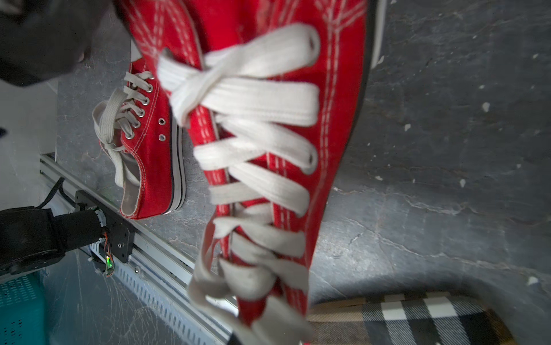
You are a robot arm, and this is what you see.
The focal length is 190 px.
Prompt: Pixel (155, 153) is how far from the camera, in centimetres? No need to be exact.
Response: 25 cm, roughly.

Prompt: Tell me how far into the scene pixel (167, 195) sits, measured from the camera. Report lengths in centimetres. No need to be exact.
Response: Around 26 cm.

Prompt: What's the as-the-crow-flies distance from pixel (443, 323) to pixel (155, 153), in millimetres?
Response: roughly 325 mm

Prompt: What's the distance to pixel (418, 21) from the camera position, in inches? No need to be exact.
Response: Somewhere near 7 in.

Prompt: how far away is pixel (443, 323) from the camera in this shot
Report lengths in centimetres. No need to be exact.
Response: It's 15 cm away.

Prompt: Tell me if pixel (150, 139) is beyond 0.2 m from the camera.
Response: yes

